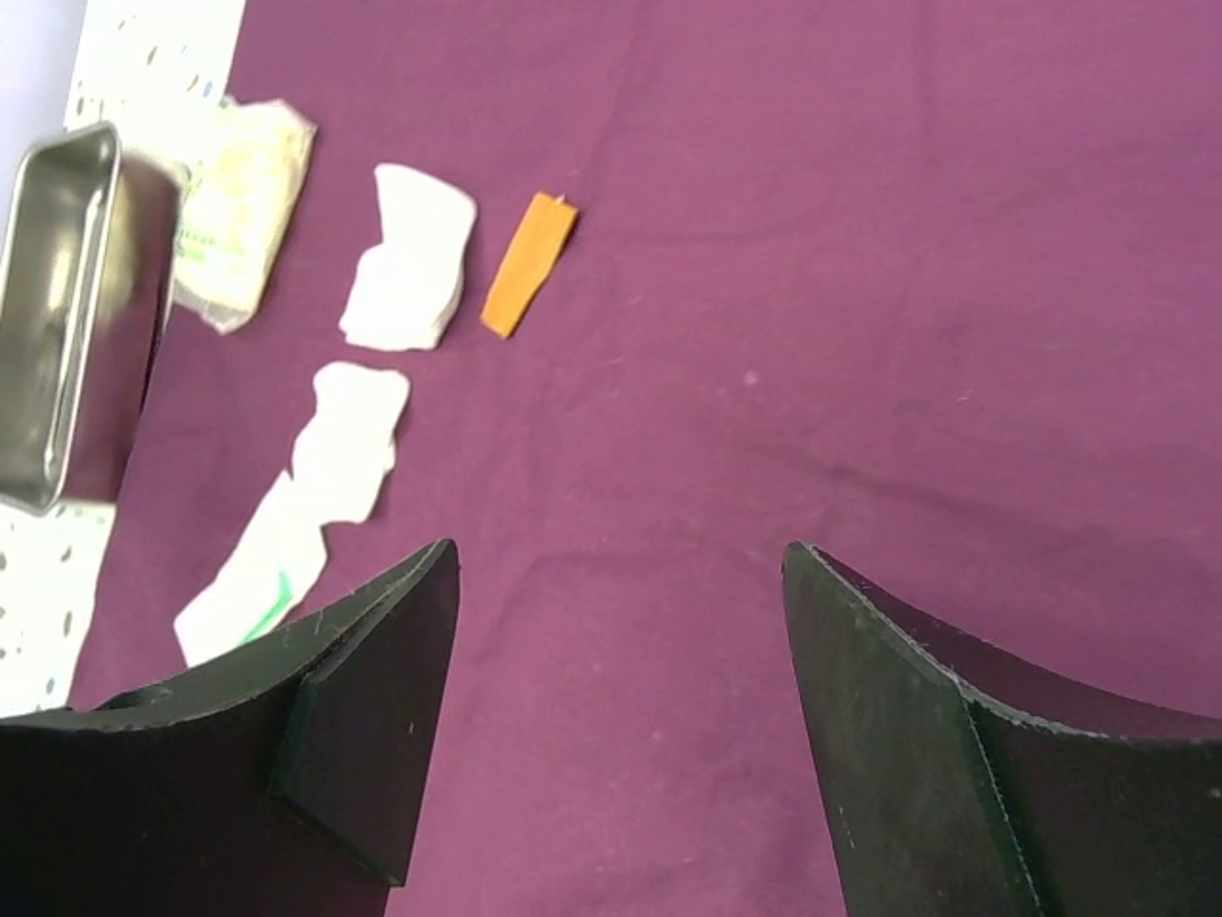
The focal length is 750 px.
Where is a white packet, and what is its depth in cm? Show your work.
Position in the image: (239, 199)
Edges: (204, 317), (269, 102)
Size in pixels = √((269 - 204)² + (317 - 102)²) = 225 px
Physical size ≈ 12.0 cm
Distance = focal length × physical size / size in pixels = 750 × 12.0 / 225 = 40.0 cm
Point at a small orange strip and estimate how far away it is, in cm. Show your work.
Position in the image: (545, 228)
Edges: (494, 330), (560, 199)
Size in pixels = √((560 - 494)² + (330 - 199)²) = 147 px
Physical size ≈ 5.8 cm
Distance = focal length × physical size / size in pixels = 750 × 5.8 / 147 = 29.6 cm
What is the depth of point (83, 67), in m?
0.579
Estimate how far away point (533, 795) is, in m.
0.274
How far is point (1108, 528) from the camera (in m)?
0.187
